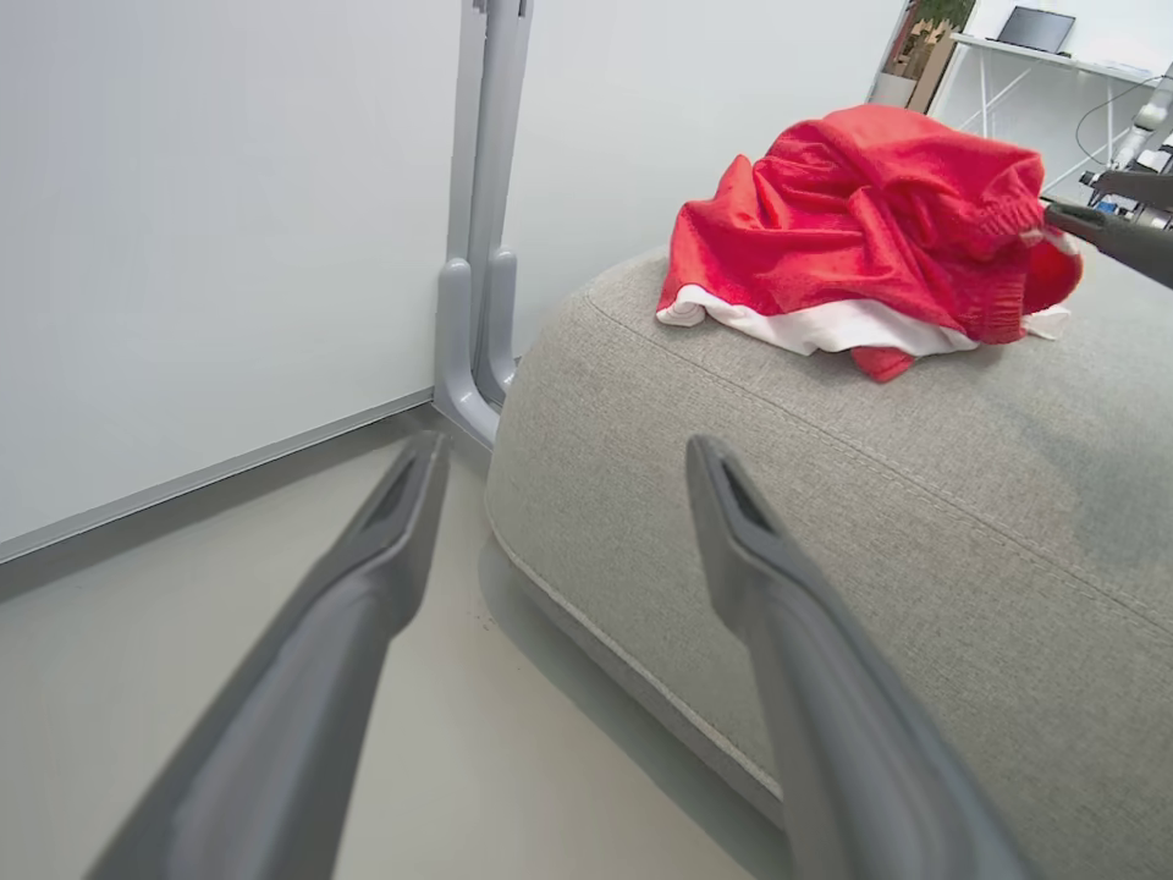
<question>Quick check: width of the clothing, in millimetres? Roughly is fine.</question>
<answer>Around 211 millimeters, I'd say.</answer>
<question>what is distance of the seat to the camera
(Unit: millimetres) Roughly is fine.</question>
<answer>267 millimeters.</answer>
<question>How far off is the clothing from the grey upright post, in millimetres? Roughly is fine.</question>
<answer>I get 424 millimeters.</answer>
